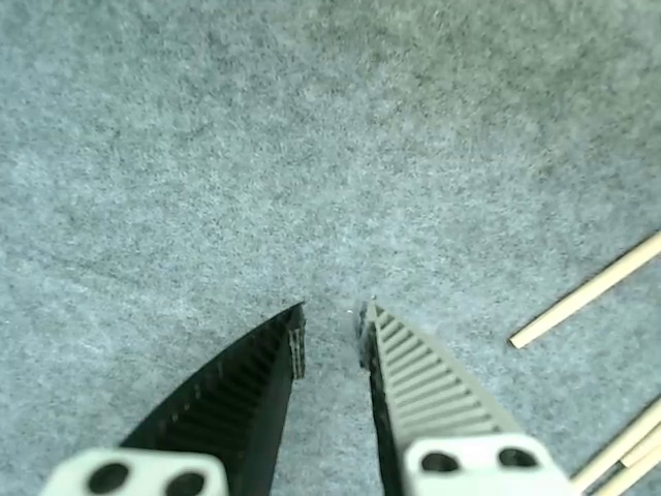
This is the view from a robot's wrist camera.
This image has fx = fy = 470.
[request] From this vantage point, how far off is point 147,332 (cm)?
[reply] 16.4 cm, roughly.
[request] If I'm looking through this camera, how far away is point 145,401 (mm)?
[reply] Approximately 172 mm.
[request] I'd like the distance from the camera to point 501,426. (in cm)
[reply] 8.3 cm from the camera.
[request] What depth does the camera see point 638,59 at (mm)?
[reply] That's 140 mm.
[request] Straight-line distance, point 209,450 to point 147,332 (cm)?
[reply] 9.4 cm or so.
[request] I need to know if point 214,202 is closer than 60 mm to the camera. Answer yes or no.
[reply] No
